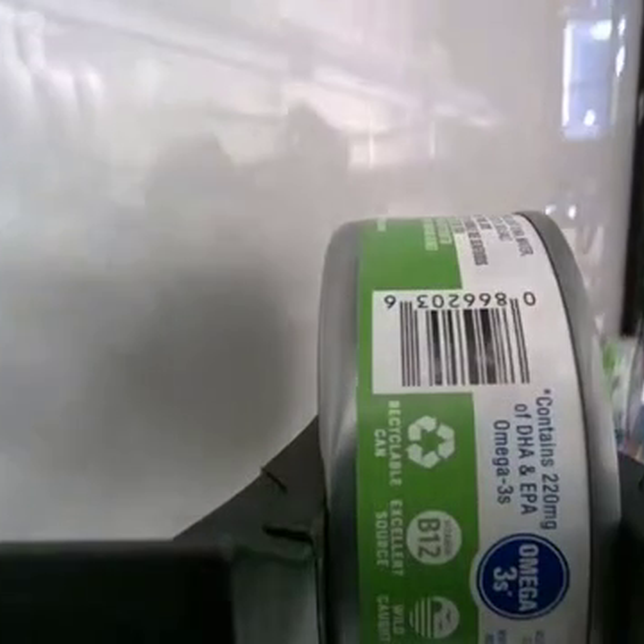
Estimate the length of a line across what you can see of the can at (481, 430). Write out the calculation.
Actual size ≈ 3.3 cm
Edge pixels: (321, 438), (612, 425)
Size in pixels = √((612 - 321)² + (438 - 425)²) = 291 px
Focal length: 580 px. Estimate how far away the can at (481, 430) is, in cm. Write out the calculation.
Distance = focal length × actual size / size in pixels = 580 × 3.3 / 291 = 6.6 cm
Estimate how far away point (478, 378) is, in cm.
6.6
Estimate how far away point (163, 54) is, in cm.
9.3
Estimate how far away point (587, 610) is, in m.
0.064
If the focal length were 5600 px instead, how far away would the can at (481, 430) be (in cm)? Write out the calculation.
Distance = focal length × actual size / size in pixels = 5600 × 3.3 / 291 = 63.5 cm
